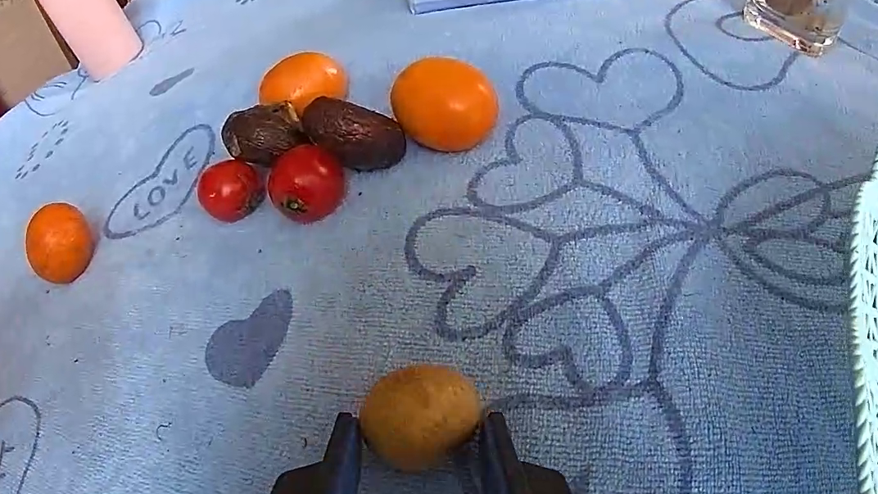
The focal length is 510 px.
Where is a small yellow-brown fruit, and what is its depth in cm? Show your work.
Pixel: (418, 411)
Edge pixels: (374, 451), (463, 376)
Size in the image = √((463 − 374)² + (451 − 376)²) = 116 px
Actual size ≈ 2.8 cm
Depth = focal length × actual size / size in the image = 510 × 2.8 / 116 = 12.3 cm
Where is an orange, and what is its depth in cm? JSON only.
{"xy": [445, 105], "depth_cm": 17.4}
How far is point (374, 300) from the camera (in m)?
0.159
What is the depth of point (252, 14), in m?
0.347
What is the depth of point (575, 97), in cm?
19.1
